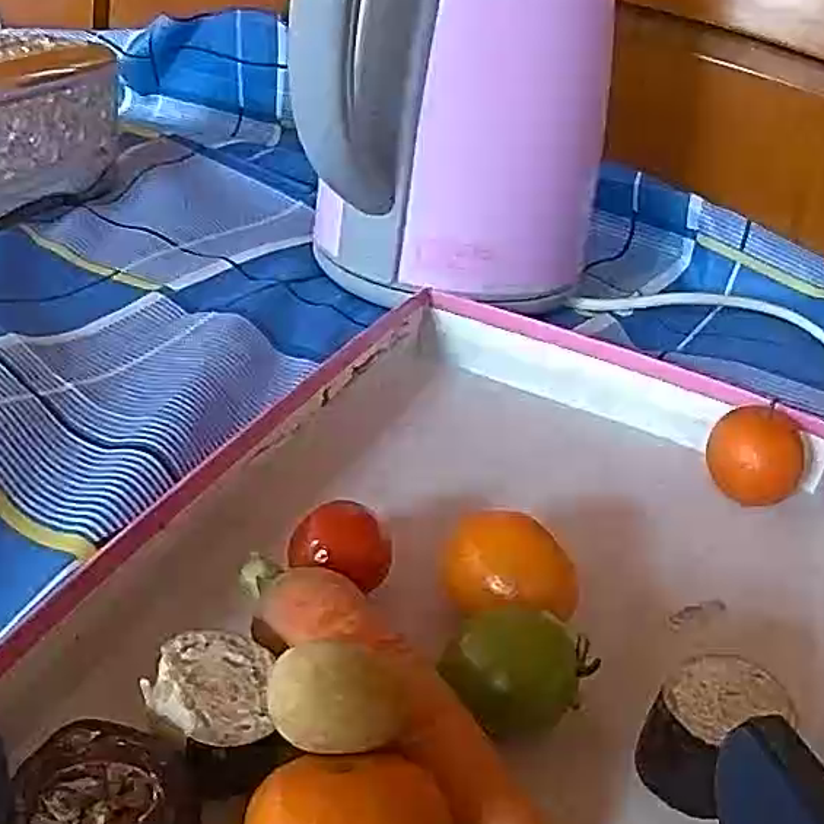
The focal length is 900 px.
1. Passing an item from the spot of the red tomato seen at (341, 541) to the spot of the green tomato seen at (514, 668), which image direction does it move: right or left?
right
2. With a barrier placed midway between the yellowish fruit seen at (330, 697) and the green tomato seen at (514, 668), which side of it in the image, right or left, would the arm reach to grab the green tomato seen at (514, 668)?
right
3. A curtain drawn across the picture starting from the left side would cover which first, the pink kettle or the yellowish fruit seen at (330, 697)?
the yellowish fruit
4. Viewed in portrait after a clockwise quarter-turn, does the pink-rimmed tray seen at (271, 486) lie toward the top or bottom?
top
5. Would the pink-rimmed tray seen at (271, 486) have to move rightward in the picture to reach its centre?
yes
6. Suppose a radar at the camera lens pinged once. Would the echo off the yellowish fruit seen at (330, 697) arrive after the echo off the pink kettle?
no
